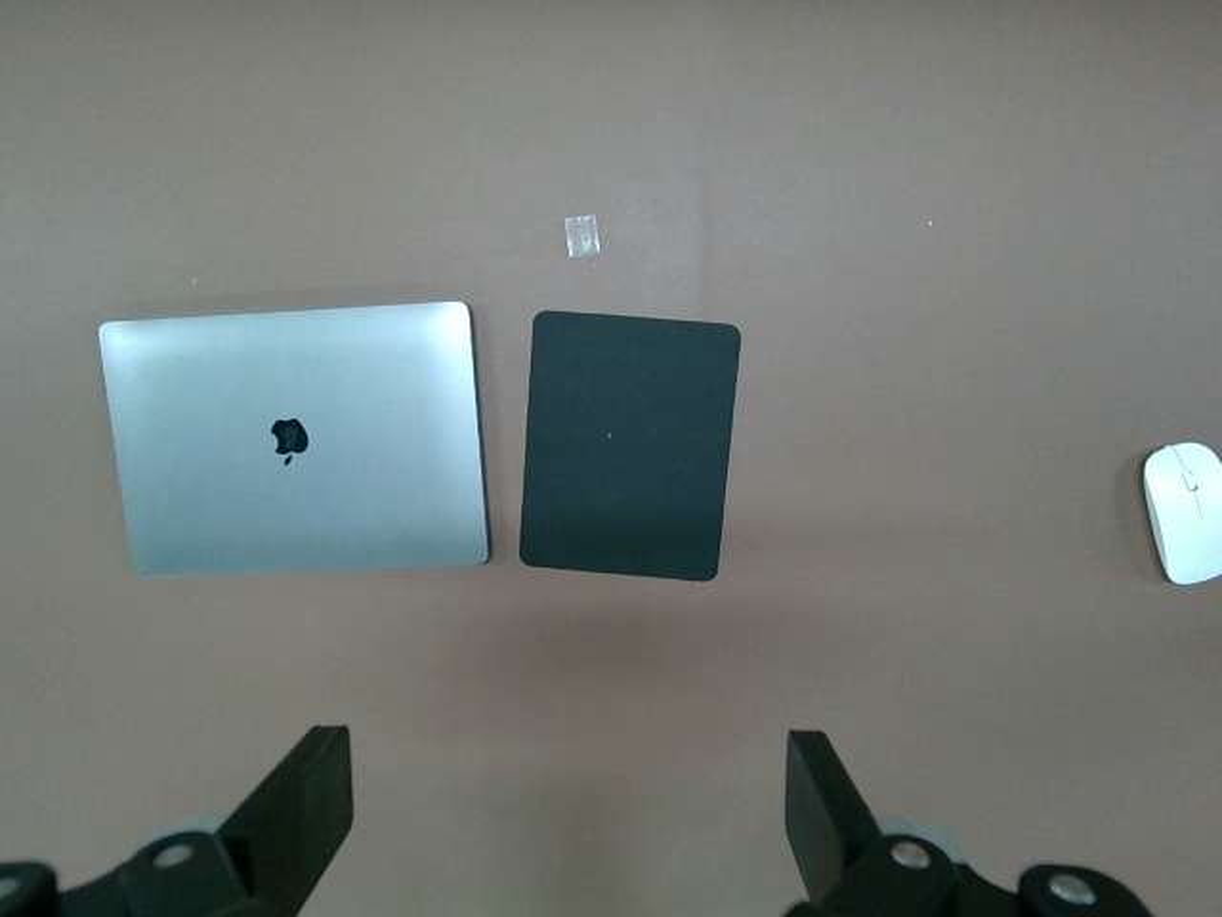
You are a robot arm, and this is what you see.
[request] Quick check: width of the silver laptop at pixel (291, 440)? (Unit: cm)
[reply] Best guess: 20.8 centimeters.
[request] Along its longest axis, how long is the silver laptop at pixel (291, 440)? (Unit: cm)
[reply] 30.0 centimeters end to end.
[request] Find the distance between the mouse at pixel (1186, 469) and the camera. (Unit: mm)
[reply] 569 millimeters.
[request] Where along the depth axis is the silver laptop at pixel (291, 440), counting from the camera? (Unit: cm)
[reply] 59.0 centimeters.
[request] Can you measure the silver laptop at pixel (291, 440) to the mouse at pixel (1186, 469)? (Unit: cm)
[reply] That's roughly 70.4 centimeters.
